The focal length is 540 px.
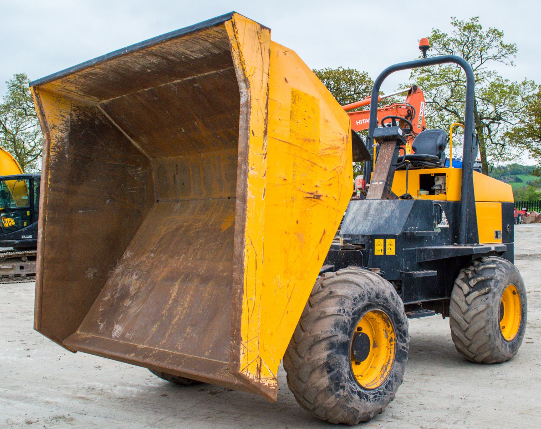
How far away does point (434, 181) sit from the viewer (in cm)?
526

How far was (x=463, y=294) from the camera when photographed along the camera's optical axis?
4800 mm

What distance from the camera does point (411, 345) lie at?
230 inches

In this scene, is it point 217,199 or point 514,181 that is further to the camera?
point 514,181

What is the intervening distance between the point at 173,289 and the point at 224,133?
1.19m

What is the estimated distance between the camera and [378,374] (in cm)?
351

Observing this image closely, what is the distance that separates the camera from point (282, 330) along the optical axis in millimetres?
2829

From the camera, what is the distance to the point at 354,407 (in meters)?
3.21

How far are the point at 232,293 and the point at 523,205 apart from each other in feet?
158

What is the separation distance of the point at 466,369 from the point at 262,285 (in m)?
2.89

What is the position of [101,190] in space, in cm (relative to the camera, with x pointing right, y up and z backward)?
(-131, 19, -418)

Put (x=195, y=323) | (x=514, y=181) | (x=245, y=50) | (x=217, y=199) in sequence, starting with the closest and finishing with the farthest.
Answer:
(x=245, y=50)
(x=195, y=323)
(x=217, y=199)
(x=514, y=181)

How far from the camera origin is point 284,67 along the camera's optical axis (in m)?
2.99

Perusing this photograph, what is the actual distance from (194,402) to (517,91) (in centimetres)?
3374

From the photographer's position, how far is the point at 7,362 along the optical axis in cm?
533

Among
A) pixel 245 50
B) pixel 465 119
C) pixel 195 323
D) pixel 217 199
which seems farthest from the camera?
pixel 465 119

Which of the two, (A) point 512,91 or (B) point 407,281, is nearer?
(B) point 407,281

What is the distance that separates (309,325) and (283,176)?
35.0 inches

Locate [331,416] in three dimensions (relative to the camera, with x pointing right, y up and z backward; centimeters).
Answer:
(36, -119, -316)

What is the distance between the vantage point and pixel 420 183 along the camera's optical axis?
533 centimetres

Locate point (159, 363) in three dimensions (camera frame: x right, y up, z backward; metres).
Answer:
(-0.67, -0.91, -3.28)

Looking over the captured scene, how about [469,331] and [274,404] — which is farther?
[469,331]

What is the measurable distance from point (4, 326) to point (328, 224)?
224 inches
